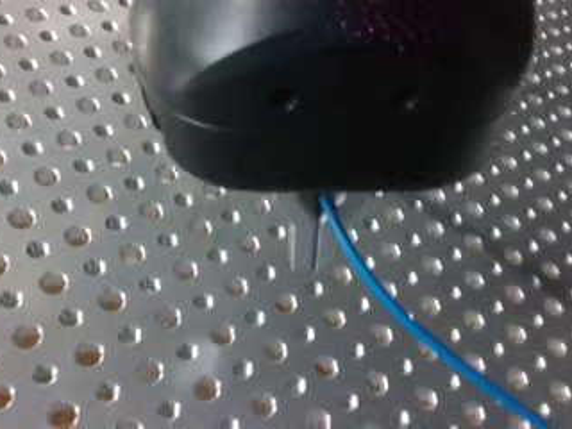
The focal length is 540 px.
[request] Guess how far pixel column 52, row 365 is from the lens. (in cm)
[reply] about 17 cm
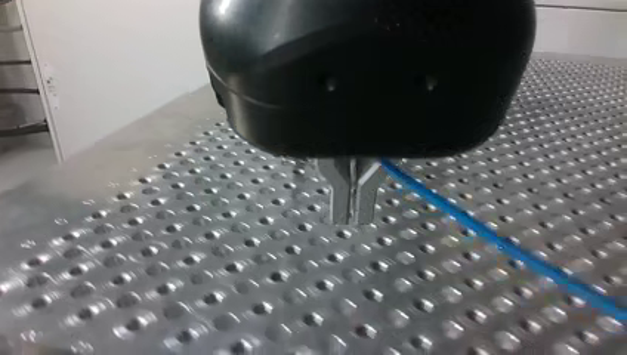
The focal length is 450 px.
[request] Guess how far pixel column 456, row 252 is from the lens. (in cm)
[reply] about 21 cm
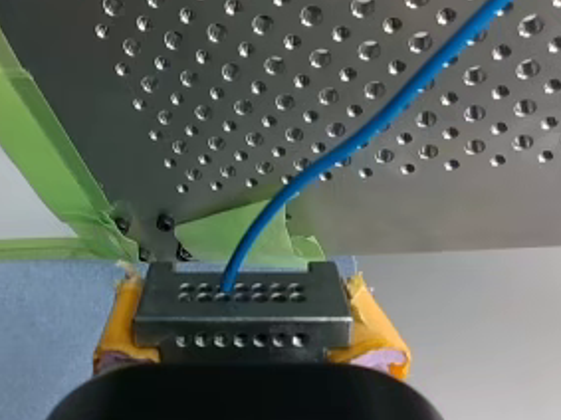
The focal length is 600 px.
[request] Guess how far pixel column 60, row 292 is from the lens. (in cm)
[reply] about 45 cm
